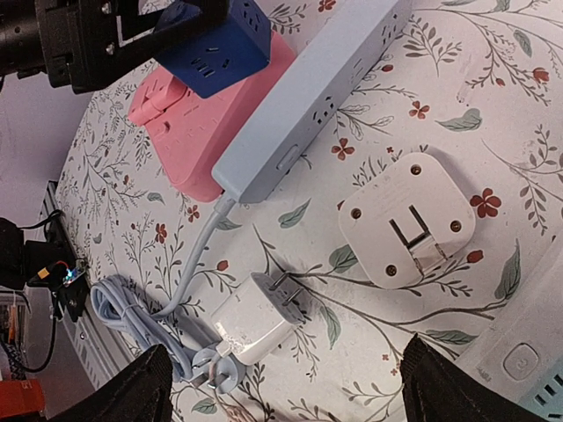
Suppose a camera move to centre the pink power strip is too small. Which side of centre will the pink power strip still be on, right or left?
Left
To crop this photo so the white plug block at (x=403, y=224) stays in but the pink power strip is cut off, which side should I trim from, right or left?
Left
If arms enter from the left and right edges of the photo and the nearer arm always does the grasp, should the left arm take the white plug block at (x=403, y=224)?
No
